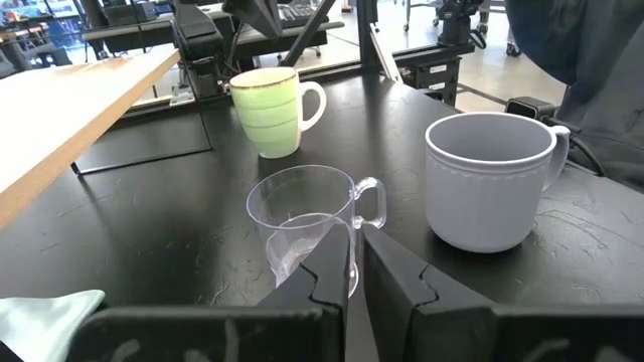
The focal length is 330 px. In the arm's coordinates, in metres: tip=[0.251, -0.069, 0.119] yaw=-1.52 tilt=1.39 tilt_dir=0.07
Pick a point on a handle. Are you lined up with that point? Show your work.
Handle: at (309, 85)
Where the gripper would land if it went straight down: below the image
Gap right in the image: about -0.037 m
Gap up in the image: about 0.360 m
Image right, in the arm's axes = (cos(yaw), sin(yaw)) = (cos(-1.52), sin(-1.52)) = (0.051, -0.999)
Image up, in the arm's axes = (-sin(yaw), cos(yaw)) = (0.999, 0.051)
Move = gap right * image right + gap up * image up = -0.037 * (0.051, -0.999) + 0.360 * (0.999, 0.051) = (0.358, 0.055) m
Goal = tip + move = (0.251, -0.069) + (0.358, 0.055) = (0.609, -0.014) m
Distance to move = sqrt(0.358^2 + 0.055^2) = 0.362 m
Lined up (within 0.02 m)? 0.362 >= 0.02, so no
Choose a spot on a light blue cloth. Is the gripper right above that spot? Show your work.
Light blue cloth: at (41, 321)
Where the gripper would land if it went straight down: below the image
Gap right in the image: about -0.232 m
Gap up in the image: about 0.067 m
Image right, in the arm's axes = (cos(yaw), sin(yaw)) = (cos(-1.52), sin(-1.52)) = (0.051, -0.999)
Image up, in the arm's axes = (-sin(yaw), cos(yaw)) = (0.999, 0.051)
Move = gap right * image right + gap up * image up = -0.232 * (0.051, -0.999) + 0.067 * (0.999, 0.051) = (0.055, 0.235) m
Goal = tip + move = (0.251, -0.069) + (0.055, 0.235) = (0.306, 0.166) m
Distance to move = sqrt(0.055^2 + 0.235^2) = 0.241 m
Lined up (within 0.02 m)? 0.241 >= 0.02, so no
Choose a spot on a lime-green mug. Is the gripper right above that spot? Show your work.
Lime-green mug: at (267, 88)
Where the gripper would land if it went straight down: below the image
Gap right in the image: about -0.082 m
Gap up in the image: about 0.299 m
Image right, in the arm's axes = (cos(yaw), sin(yaw)) = (cos(-1.52), sin(-1.52)) = (0.051, -0.999)
Image up, in the arm's axes = (-sin(yaw), cos(yaw)) = (0.999, 0.051)
Move = gap right * image right + gap up * image up = -0.082 * (0.051, -0.999) + 0.299 * (0.999, 0.051) = (0.295, 0.097) m
Goal = tip + move = (0.251, -0.069) + (0.295, 0.097) = (0.546, 0.028) m
Distance to move = sqrt(0.295^2 + 0.097^2) = 0.311 m
Lined up (within 0.02 m)? 0.311 >= 0.02, so no
